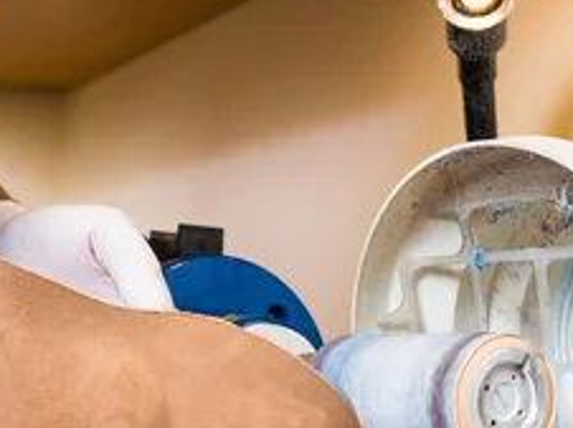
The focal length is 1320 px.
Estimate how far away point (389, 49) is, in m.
0.956
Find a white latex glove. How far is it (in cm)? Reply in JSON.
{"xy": [72, 249], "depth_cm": 63.2}
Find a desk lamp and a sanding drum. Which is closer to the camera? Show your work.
Desk lamp: pixel (477, 1), depth ≈ 69.6 cm
Sanding drum: pixel (444, 393), depth ≈ 50.6 cm
Compare the depths: 50.6 < 69.6
Answer: sanding drum
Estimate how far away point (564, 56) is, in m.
0.792
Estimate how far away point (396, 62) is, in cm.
94.6
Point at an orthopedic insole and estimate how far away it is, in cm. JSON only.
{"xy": [84, 388], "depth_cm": 47.7}
